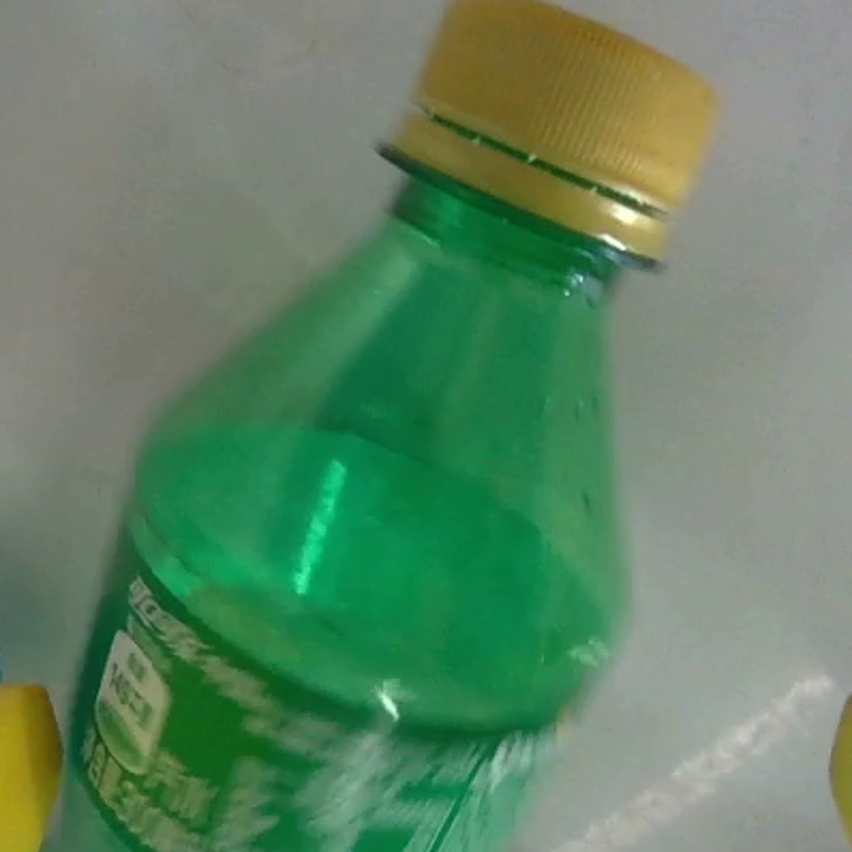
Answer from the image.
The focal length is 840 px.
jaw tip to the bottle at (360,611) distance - 23mm
